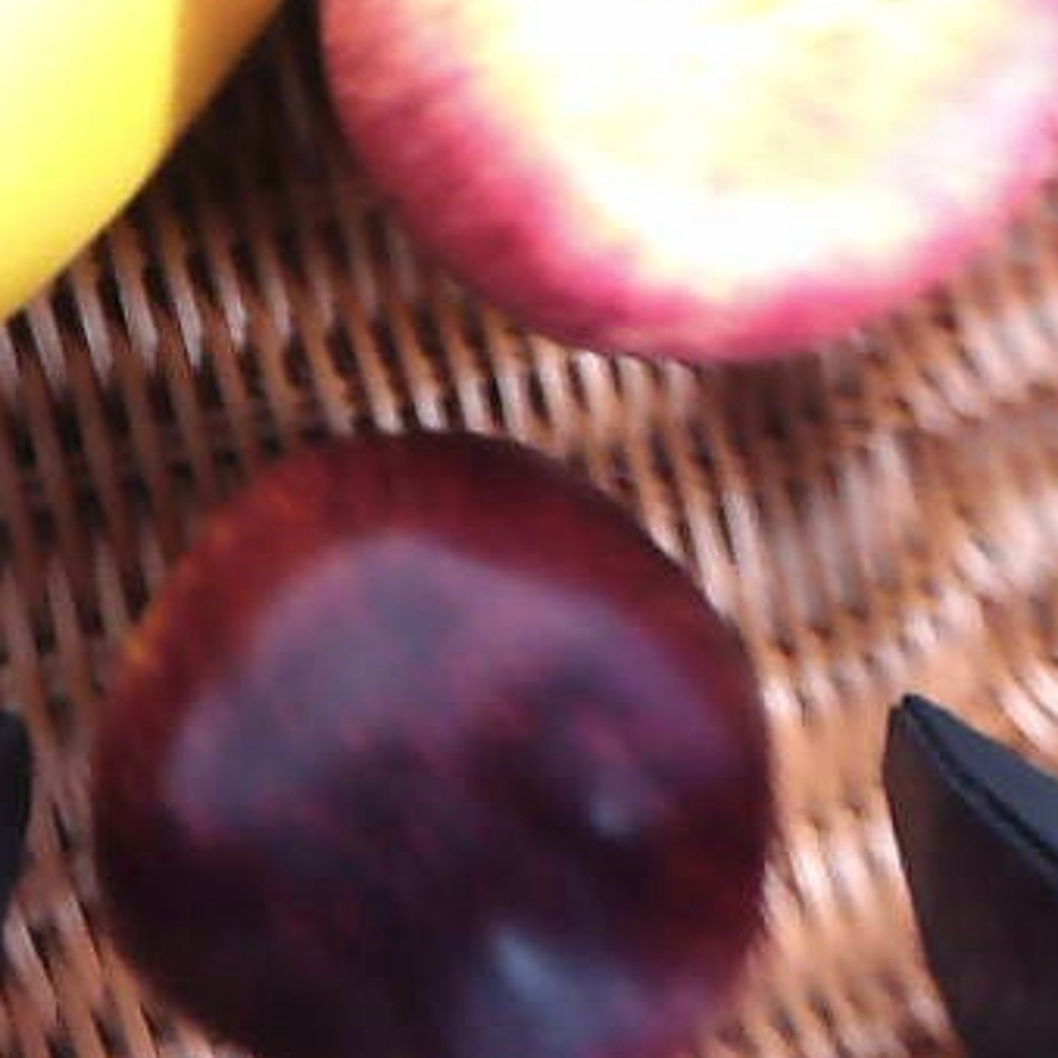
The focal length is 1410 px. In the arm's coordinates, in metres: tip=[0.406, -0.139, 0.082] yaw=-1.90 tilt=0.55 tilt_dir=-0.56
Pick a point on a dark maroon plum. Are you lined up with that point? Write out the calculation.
Dark maroon plum: pixel (435, 800)
Where the gripper would land: (475, 745)
Offset right in the picture ~ -0.005 m
Offset up in the picture ~ -0.003 m
Picture right, in the arm's axes = (cos(yaw), sin(yaw)) = (cos(-1.90), sin(-1.90)) = (-0.323, -0.946)
Picture up, in the arm's axes = (-sin(yaw), cos(yaw)) = (0.946, -0.323)
Move = offset right * picture right + offset up * picture up = -0.005 * (-0.323, -0.946) + (-0.003) * (0.946, -0.323) = (-0.001, 0.006) m
Target = tip + move = (0.406, -0.139) + (-0.001, 0.006) = (0.405, -0.133) m
Length of the move = sqrt((-0.001)**2 + 0.006**2) = 0.006 m
Lined up (within 0.02 m)? 0.006 < 0.02, so yes
